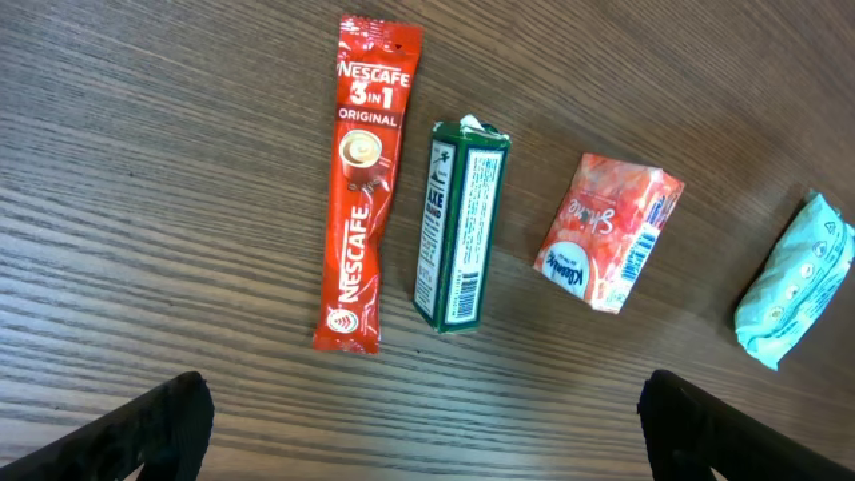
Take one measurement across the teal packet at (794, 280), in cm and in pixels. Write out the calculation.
Actual size: about 6.0 cm
Edge pixels: (766, 262), (828, 303)
Size in pixels = sqrt((828 - 766)^2 + (303 - 262)^2) = 74 px
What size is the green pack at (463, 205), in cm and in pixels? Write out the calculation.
Actual size: about 9.9 cm
Edge pixels: (448, 330), (474, 116)
Size in pixels = sqrt((474 - 448)^2 + (330 - 116)^2) = 216 px
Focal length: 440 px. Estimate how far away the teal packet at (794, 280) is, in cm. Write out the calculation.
Distance = focal length * actual size / size in pixels = 440 * 6.0 / 74 = 35.7 cm
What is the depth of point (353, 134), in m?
0.187
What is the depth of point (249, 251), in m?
0.196
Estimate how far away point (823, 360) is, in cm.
44.1
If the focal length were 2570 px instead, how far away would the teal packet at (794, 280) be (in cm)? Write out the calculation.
Distance = focal length * actual size / size in pixels = 2570 * 6.0 / 74 = 208.4 cm
